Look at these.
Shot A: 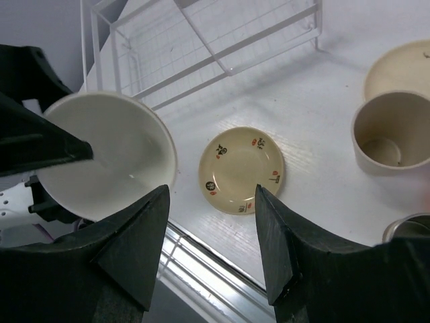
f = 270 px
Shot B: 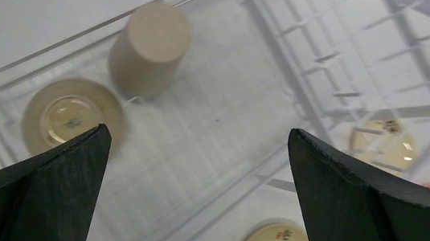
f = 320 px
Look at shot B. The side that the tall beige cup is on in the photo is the left.
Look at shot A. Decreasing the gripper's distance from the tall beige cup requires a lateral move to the right.
